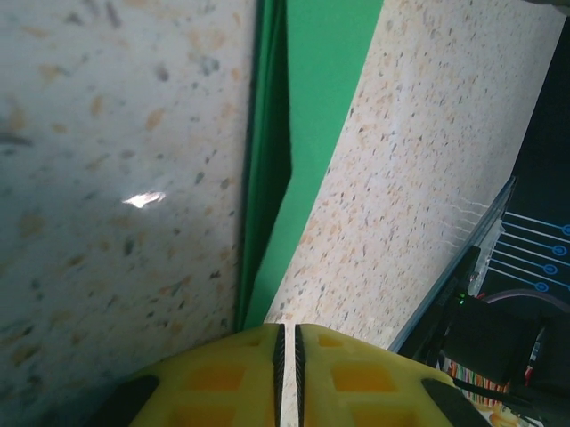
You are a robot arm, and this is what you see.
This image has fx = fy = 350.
Depth reading at the spot at (439, 33) (centimeters)? -> Somewhere near 12.3 cm.
Is the paper at (312, 107) farther from the camera than the spot at (393, 285), or is it the other way around? -> Looks like the spot at (393, 285).
What's nearer the camera in this picture, the spot at (315, 307) or the spot at (249, 200)? -> The nearer one is the spot at (249, 200).
Camera distance of the spot at (175, 367) (centimeters)? -> About 6.5 cm from the camera.
Check whether the distance from the camera to the spot at (249, 339) exceeds 10 cm. Return a boolean. -> False
What is the distance between the camera and the spot at (313, 86) (centimeters)? -> 7.5 cm from the camera.
Compute the norm of the vector from the paper at (312, 107) to the spot at (439, 33). Answer in centimeters. -> approx 7.9 cm
